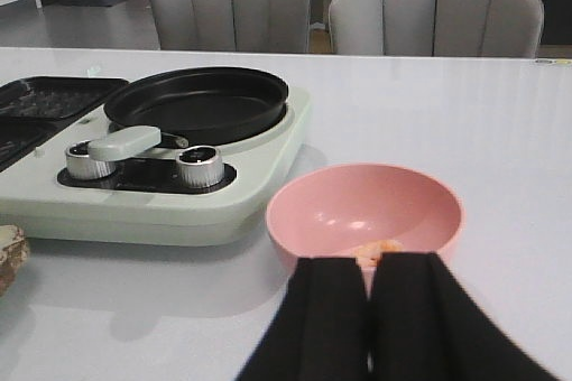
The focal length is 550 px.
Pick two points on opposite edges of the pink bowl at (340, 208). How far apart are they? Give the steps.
Real span ≈ 13.1 cm
Edge pixels: (266, 220), (462, 208)
Apparent span = √((462 − 266)² + (220 − 208)²) = 196 px
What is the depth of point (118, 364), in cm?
32.9
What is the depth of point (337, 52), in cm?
126.8
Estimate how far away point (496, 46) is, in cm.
124.4
